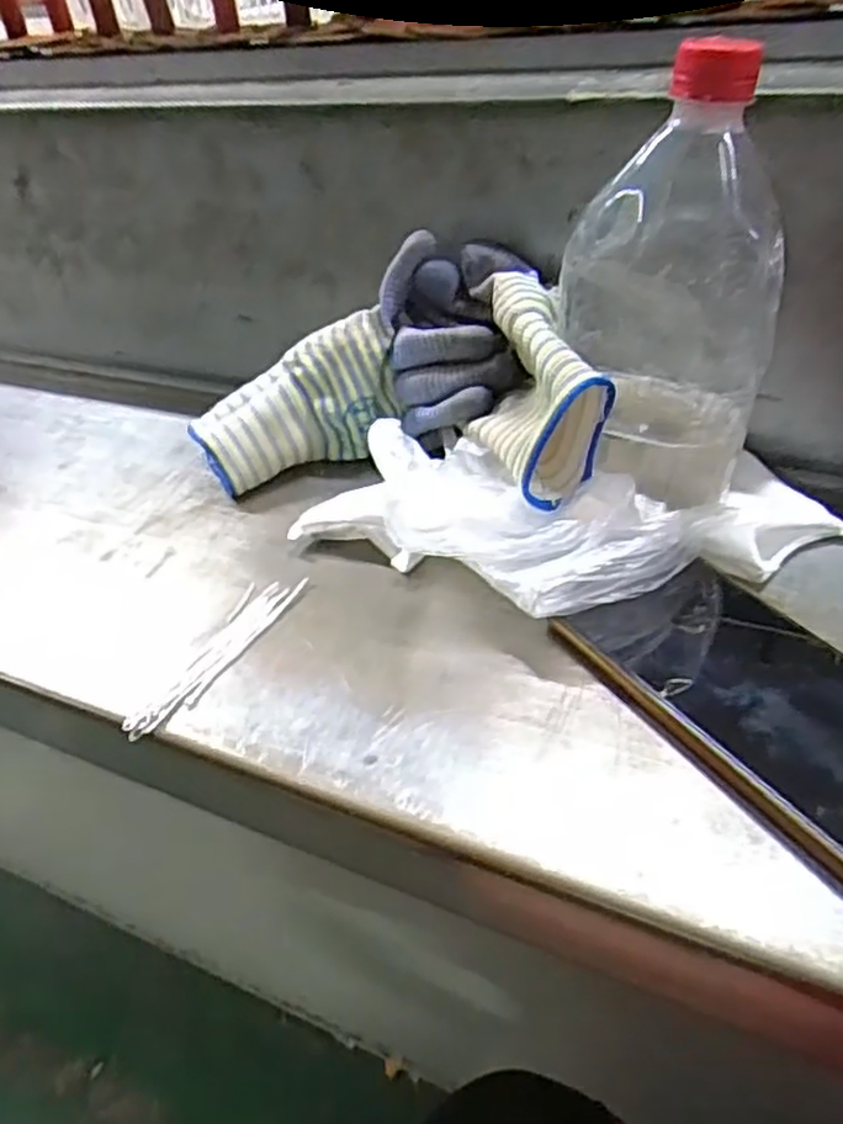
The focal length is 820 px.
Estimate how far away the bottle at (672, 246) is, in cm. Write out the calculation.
Endpoints: (719, 38), (639, 492)
Actual size: about 20.4 cm
Size in the image = sqrt((719 - 639)^2 + (492 - 38)^2) = 461 px
Distance = focal length * actual size / size in the image = 820 * 20.4 / 461 = 36.3 cm
